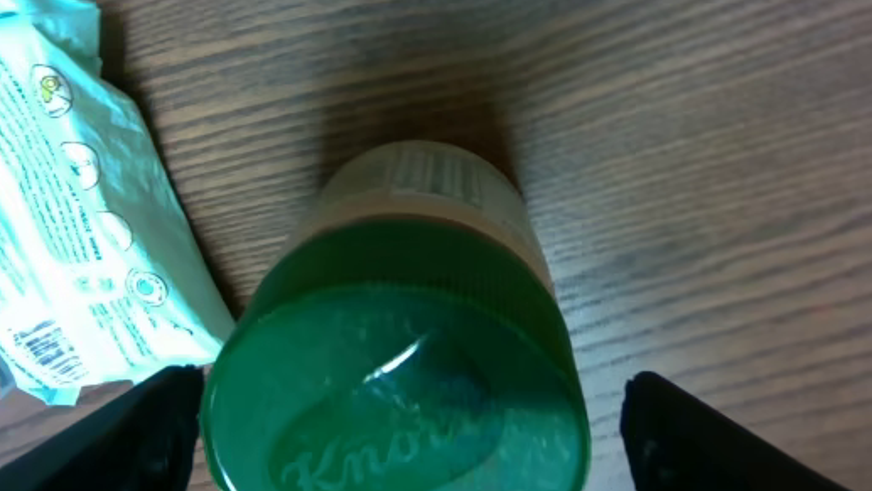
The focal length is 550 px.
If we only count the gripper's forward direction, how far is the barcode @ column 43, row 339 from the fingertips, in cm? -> about 5.9 cm
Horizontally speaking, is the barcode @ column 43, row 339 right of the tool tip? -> no
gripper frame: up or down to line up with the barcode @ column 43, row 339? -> down
